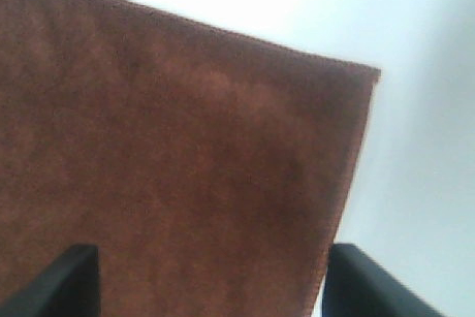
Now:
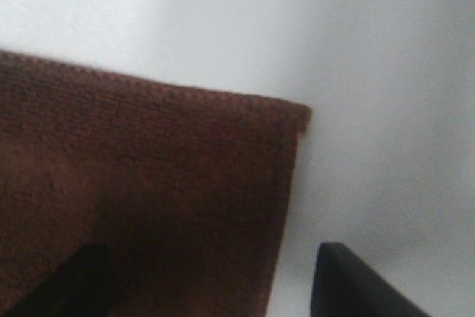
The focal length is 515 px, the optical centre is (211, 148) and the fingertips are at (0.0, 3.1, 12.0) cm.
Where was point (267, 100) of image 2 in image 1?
[349, 63]
